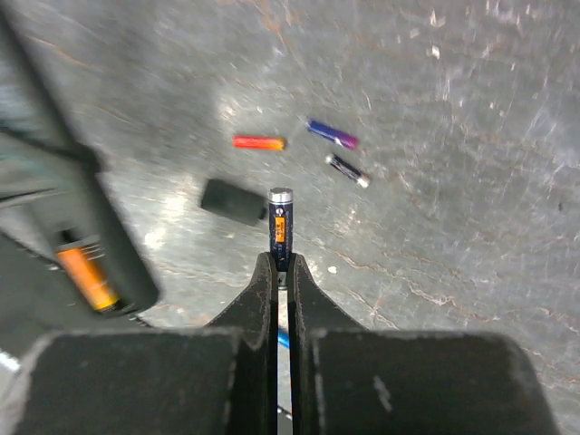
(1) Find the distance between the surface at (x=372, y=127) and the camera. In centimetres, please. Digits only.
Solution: 30.1
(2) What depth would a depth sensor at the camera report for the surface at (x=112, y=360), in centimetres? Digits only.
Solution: 3.3
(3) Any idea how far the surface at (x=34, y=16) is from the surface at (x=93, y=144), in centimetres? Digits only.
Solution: 11.7
